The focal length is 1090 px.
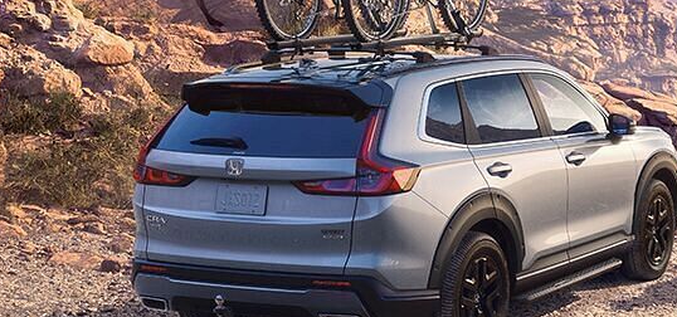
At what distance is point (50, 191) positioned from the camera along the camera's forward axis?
1096cm

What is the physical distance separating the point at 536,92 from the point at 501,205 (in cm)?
114

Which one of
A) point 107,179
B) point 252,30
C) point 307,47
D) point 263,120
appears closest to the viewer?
point 263,120

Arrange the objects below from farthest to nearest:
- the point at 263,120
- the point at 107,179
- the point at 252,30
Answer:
1. the point at 252,30
2. the point at 107,179
3. the point at 263,120

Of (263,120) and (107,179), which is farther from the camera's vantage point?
(107,179)

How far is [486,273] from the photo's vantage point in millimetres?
5937

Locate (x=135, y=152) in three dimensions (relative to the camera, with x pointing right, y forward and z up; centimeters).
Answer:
(-224, 1237, 6)

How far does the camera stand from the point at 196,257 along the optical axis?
18.4ft

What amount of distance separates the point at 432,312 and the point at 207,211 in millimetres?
1248

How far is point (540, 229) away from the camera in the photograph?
633 cm

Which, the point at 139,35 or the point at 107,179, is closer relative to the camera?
the point at 107,179

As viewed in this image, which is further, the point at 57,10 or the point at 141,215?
the point at 57,10

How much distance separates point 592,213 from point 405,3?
3630mm

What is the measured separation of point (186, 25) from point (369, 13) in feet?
29.1

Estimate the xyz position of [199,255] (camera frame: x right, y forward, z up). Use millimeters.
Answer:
(-697, 5608, -491)

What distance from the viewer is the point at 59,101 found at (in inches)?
520

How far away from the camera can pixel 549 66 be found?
23.2 ft

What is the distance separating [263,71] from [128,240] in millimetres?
4171

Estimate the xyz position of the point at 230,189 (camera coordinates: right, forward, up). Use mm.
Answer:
(-534, 5533, -153)

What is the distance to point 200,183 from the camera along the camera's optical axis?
564cm

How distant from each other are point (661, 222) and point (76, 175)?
6068 millimetres

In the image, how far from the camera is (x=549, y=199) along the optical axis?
21.0 feet

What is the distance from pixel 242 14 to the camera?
18.6m
